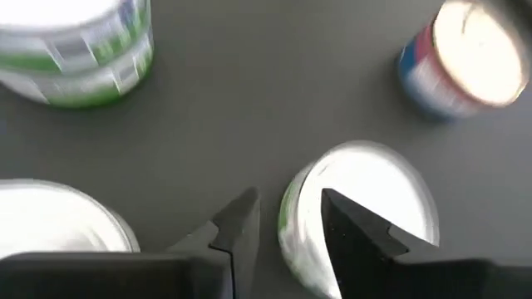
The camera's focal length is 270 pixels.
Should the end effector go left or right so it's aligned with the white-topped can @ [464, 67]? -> Right, judging by the image.
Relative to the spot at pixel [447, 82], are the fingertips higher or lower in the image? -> In the image, the fingertips appear lower than the spot at pixel [447, 82].
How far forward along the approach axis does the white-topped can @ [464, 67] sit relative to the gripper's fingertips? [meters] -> 0.109m more.
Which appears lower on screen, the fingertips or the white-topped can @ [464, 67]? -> In the photo, the fingertips appear lower than the white-topped can @ [464, 67].
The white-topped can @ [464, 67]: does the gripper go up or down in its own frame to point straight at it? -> The gripper should go up.
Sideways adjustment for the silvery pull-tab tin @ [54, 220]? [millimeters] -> I'd say 93mm left.
